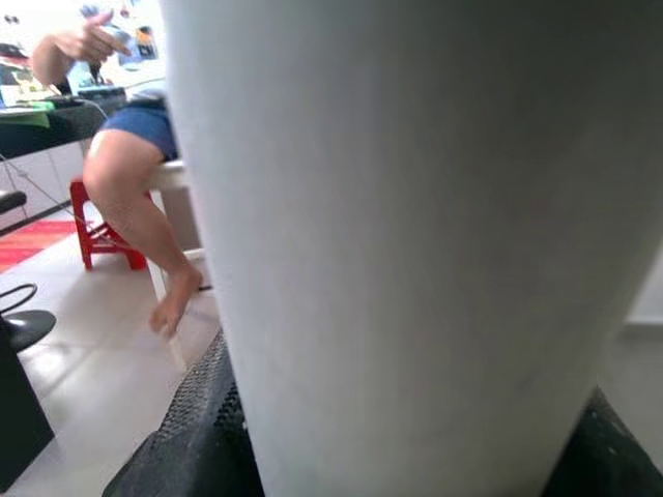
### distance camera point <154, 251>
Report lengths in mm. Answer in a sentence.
The depth is 1042 mm.

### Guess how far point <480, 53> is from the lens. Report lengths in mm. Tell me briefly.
Estimated at 40 mm.

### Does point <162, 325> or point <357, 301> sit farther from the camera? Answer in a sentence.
That would be point <162, 325>.

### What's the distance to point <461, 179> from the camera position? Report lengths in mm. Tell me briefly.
Maybe 45 mm.

